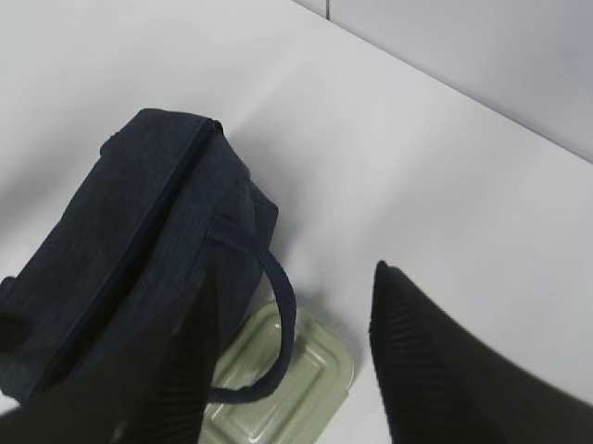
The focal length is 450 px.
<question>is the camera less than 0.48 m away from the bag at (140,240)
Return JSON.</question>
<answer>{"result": true}</answer>
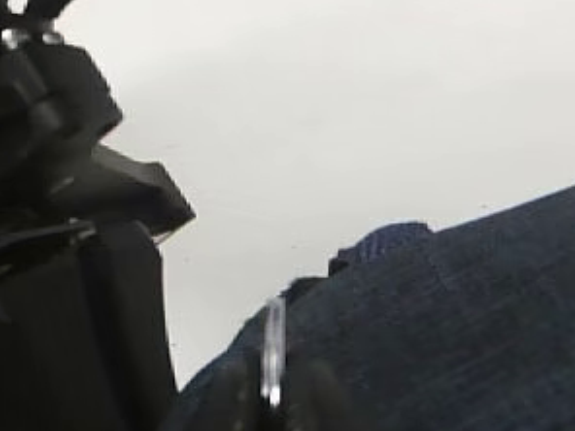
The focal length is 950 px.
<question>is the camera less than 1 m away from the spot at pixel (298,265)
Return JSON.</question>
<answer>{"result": true}</answer>
